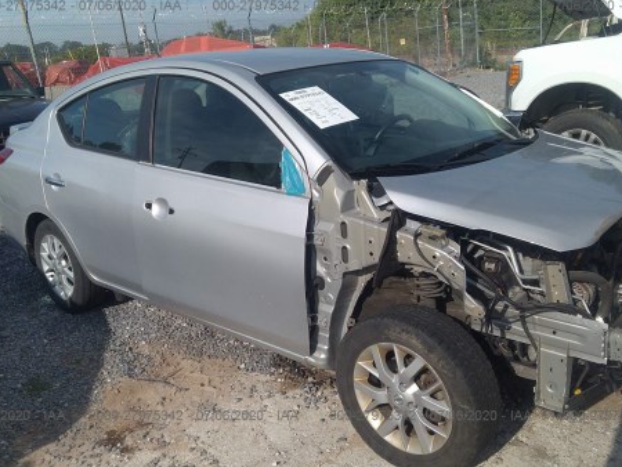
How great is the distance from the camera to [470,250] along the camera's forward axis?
3.02m

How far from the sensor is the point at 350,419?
3.15 metres

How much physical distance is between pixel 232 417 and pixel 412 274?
1232mm

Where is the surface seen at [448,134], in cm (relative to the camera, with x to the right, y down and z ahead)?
(73, -52, 369)

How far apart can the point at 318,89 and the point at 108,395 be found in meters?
2.06

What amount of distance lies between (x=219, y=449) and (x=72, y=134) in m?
2.34

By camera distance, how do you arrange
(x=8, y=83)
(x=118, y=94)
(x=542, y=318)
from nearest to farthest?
(x=542, y=318), (x=118, y=94), (x=8, y=83)

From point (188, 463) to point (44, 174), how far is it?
7.63ft

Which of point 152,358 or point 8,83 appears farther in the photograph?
point 8,83

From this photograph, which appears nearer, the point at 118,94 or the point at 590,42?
the point at 118,94

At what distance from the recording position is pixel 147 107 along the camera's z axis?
3.95 metres

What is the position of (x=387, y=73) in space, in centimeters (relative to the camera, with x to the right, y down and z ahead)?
(45, -93, 406)

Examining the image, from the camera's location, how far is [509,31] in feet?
76.2

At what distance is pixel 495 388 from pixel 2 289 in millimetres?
4365

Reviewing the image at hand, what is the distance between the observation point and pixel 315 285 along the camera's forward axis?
3.21 metres

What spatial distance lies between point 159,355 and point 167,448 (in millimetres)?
1015

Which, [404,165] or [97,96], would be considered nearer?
[404,165]

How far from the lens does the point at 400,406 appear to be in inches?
116

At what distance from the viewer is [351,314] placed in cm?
322

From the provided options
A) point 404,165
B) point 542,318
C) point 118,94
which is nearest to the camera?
point 542,318

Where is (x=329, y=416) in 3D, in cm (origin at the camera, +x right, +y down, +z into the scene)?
(9, 92, 349)

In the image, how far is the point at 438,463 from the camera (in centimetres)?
286

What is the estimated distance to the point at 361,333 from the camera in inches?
118
